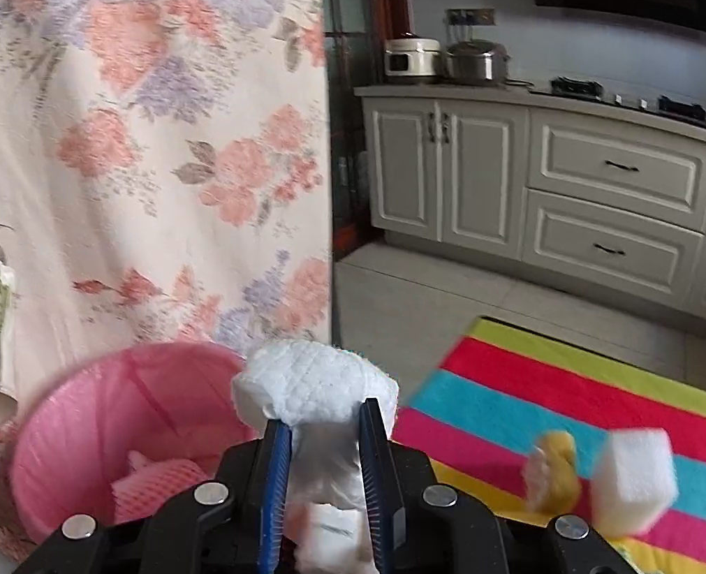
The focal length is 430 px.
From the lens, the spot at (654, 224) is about 1.30 m away.
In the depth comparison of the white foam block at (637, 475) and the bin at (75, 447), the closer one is the white foam block.
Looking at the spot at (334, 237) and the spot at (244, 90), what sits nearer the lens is the spot at (244, 90).
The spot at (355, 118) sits 2.16 m from the camera.
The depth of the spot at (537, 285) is 1.76 m.
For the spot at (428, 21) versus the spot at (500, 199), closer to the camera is the spot at (500, 199).
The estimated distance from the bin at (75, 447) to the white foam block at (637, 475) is 0.50 m.
